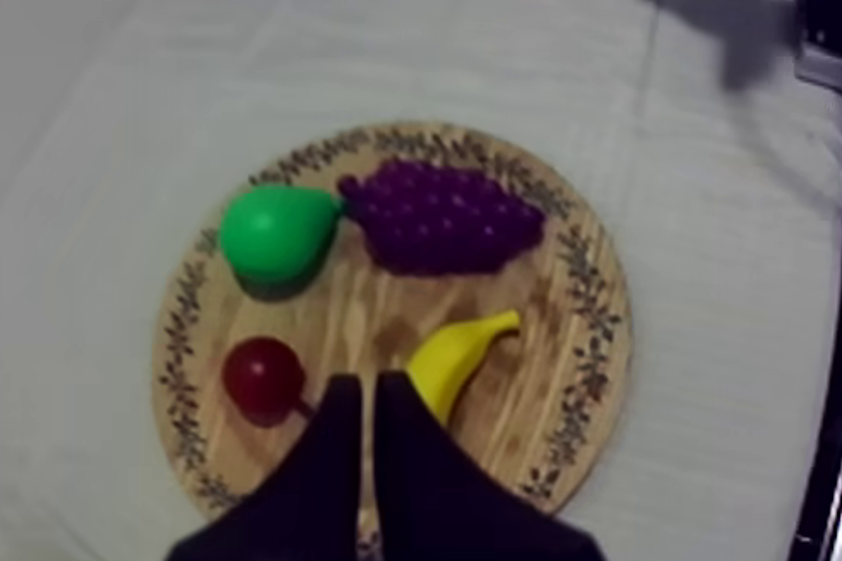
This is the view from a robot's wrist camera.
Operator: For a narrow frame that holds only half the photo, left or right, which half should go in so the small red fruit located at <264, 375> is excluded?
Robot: Right.
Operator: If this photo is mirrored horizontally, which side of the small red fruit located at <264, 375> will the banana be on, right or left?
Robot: Left.
